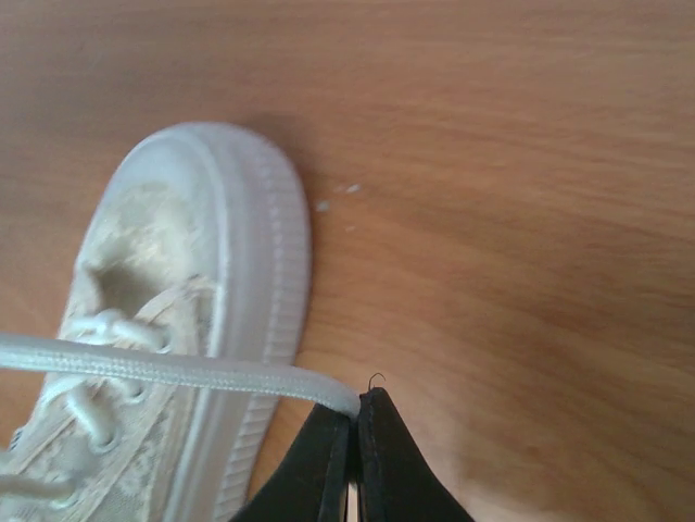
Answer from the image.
**quick q: point (547, 345) farther from cam than point (167, 236)? (yes/no)**
No

**Could you check if point (498, 351) is closer to the camera than 9.4 cm? (yes/no)**
No

**Does point (332, 345) lie beyond 9 cm of the camera? (yes/no)**
Yes

**How far is point (332, 345) from point (498, 351)?**
~6.1 cm

